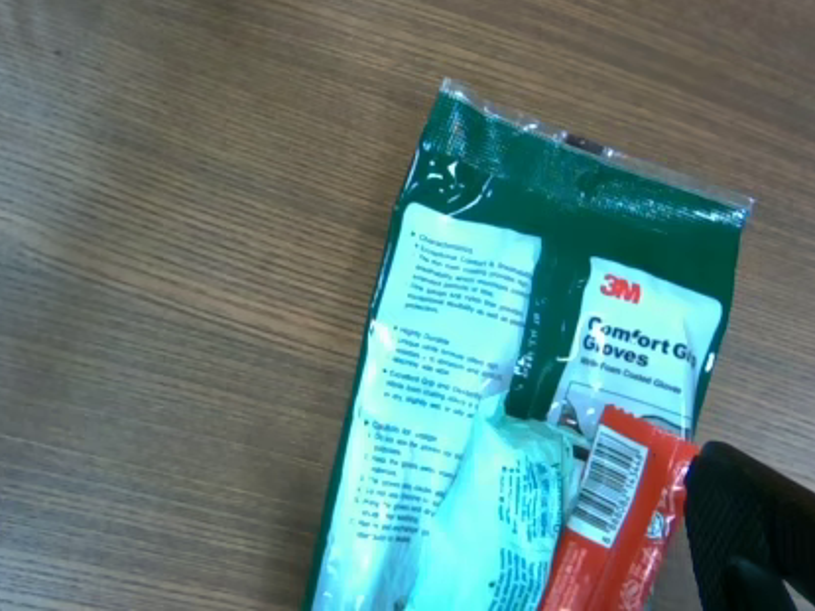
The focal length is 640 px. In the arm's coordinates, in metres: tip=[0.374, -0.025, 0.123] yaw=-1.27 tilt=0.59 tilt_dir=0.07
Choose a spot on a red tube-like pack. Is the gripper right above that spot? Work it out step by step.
Red tube-like pack: at (630, 505)
Going straight down, the gripper lands at: (293, 396)
Gap right in the picture ≈ 0.096 m
Gap up in the picture ≈ -0.027 m
Picture right, in the arm's axes = (cos(yaw), sin(yaw)) = (cos(-1.27), sin(-1.27)) = (0.296, -0.955)
Picture up, in the arm's axes = (-sin(yaw), cos(yaw)) = (0.955, 0.296)
Move = gap right · picture right + gap up · picture up = 0.096 · (0.296, -0.955) + (-0.027) · (0.955, 0.296) = (0.003, -0.100) m
Goal = tip + move = (0.374, -0.025) + (0.003, -0.100) = (0.377, -0.125) m
Length of the move = √(0.003² + (-0.100)²) = 0.100 m
Lined up (within 0.02 m)? 0.100 ≥ 0.02, so no
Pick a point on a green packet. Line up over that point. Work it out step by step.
Green packet: at (552, 302)
Going straight down, the gripper lands at: (293, 396)
Gap right in the picture ≈ 0.091 m
Gap up in the picture ≈ 0.034 m
Picture right, in the arm's axes = (cos(yaw), sin(yaw)) = (cos(-1.27), sin(-1.27)) = (0.296, -0.955)
Picture up, in the arm's axes = (-sin(yaw), cos(yaw)) = (0.955, 0.296)
Move = gap right · picture right + gap up · picture up = 0.091 · (0.296, -0.955) + 0.034 · (0.955, 0.296) = (0.059, -0.077) m
Goal = tip + move = (0.374, -0.025) + (0.059, -0.077) = (0.433, -0.102) m
Length of the move = √(0.059² + (-0.077)²) = 0.097 m
Lined up already (within 0.02 m)? 0.097 ≥ 0.02, so no
